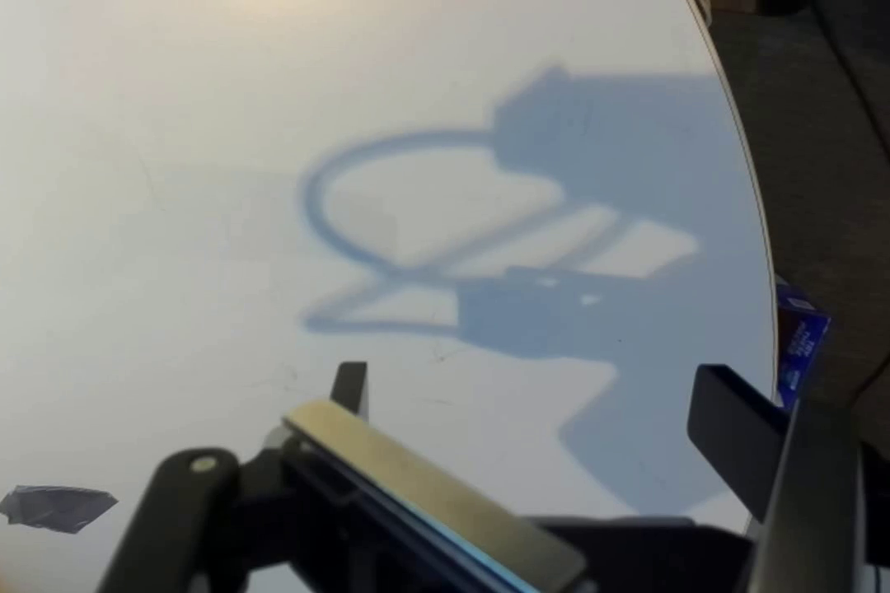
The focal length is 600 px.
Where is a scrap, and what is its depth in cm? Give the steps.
Location: (57, 507)
Edges: (0, 502), (102, 514)
Size in the image = sqrt((102 - 0)^2 + (514 - 502)^2) = 103 px
Actual size ≈ 6.4 cm
Depth = focal length * actual size / size in the image = 600 * 6.4 / 103 = 37.3 cm
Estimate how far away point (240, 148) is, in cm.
26.1
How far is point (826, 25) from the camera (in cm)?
87.8
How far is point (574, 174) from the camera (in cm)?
25.5
